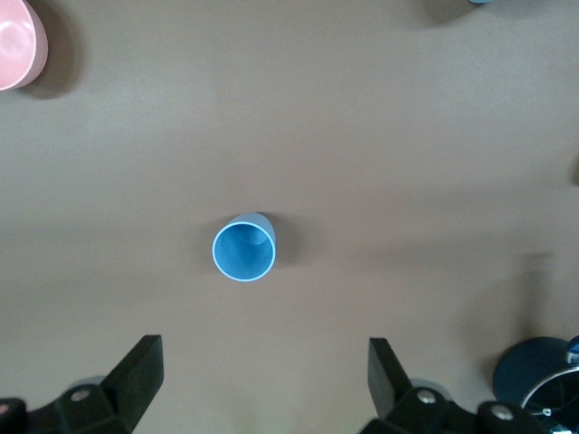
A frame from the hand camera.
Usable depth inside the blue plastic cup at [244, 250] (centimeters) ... 10
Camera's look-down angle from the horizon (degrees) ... 75
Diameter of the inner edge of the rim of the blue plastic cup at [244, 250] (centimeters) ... 7
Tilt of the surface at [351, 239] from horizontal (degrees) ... 0
